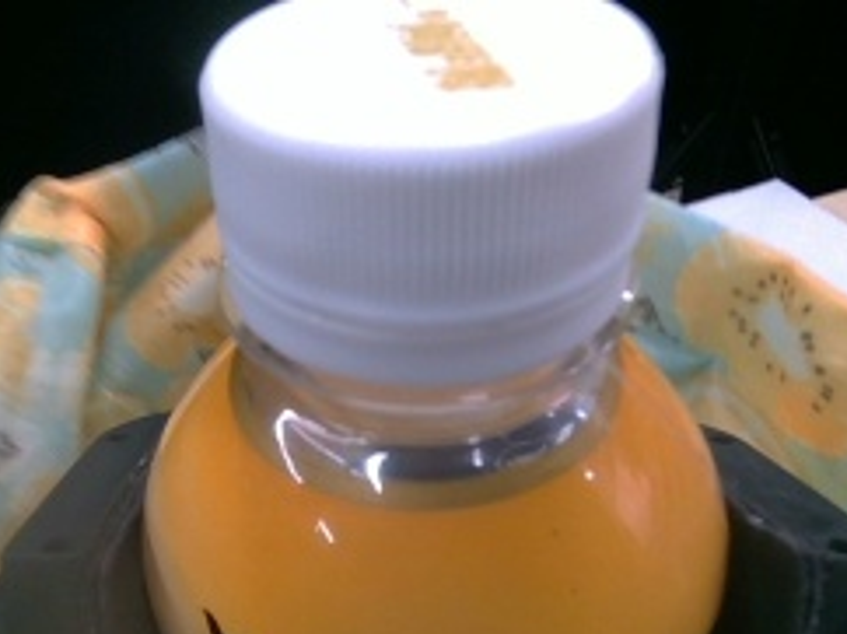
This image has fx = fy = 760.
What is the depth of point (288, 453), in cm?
6.4
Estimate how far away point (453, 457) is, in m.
0.061
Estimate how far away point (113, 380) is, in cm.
19.8
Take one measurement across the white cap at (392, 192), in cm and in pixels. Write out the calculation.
Physical size ≈ 3.1 cm
Edge pixels: (215, 192), (645, 192)
Size in the image = 645 - 215 = 430 px
